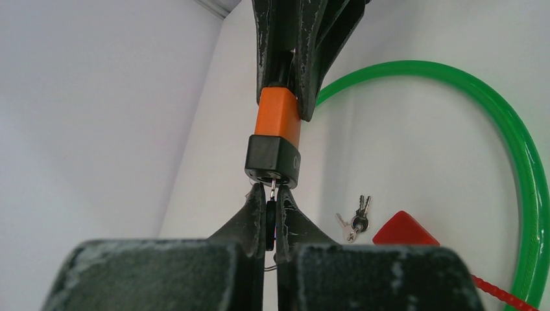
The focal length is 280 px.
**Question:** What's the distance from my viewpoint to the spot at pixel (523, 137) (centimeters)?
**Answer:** 16.7

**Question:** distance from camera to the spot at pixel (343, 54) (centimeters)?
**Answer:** 33.8

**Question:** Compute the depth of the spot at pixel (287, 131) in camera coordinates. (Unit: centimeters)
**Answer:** 12.9

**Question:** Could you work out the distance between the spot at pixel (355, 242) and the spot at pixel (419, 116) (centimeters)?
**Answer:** 12.0

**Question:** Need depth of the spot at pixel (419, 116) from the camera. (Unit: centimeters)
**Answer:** 23.2

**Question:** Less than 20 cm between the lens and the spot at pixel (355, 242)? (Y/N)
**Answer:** N.

